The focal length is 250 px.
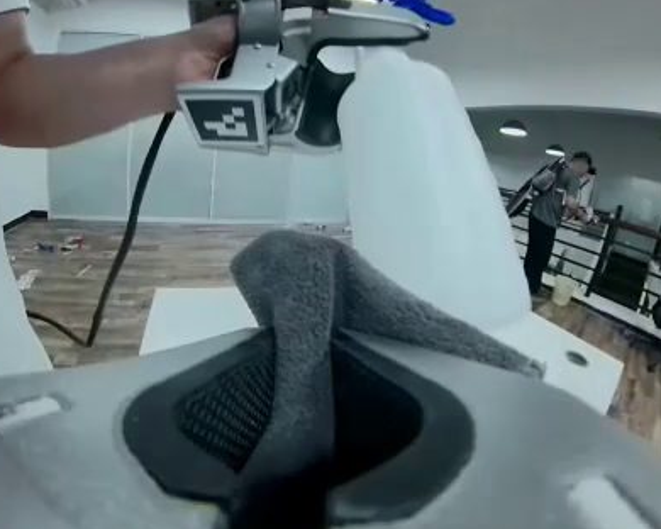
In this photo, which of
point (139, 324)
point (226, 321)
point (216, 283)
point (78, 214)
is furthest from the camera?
point (78, 214)

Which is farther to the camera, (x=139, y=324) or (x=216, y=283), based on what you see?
(x=216, y=283)

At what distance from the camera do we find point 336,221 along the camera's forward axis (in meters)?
4.12

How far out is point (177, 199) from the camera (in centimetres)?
281.3

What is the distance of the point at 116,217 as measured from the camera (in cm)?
253.5

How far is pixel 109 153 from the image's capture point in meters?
2.17

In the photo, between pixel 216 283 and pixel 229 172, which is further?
pixel 229 172

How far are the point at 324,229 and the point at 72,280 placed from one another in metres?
3.15

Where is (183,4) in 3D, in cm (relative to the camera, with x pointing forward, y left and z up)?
(172.9, 172.4, 298.4)

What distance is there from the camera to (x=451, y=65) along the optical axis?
295.5 centimetres

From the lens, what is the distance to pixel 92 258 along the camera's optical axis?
5.572 feet

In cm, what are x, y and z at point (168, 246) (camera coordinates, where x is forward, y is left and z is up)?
(227.2, 159.5, 11.5)

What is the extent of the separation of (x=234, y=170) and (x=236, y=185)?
8.13 inches

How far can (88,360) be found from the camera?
37.35 inches

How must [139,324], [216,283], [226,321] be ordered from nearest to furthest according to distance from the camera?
[226,321], [139,324], [216,283]

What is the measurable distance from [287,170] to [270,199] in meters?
0.47

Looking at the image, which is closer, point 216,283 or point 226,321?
point 226,321

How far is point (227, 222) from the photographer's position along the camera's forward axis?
3.27m

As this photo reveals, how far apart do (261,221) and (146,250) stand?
1.67m

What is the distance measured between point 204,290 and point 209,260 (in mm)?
1902

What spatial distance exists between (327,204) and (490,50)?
326.4cm

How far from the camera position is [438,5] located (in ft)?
7.55

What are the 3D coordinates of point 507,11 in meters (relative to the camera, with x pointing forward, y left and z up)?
(1.909, -2.404, 2.978)
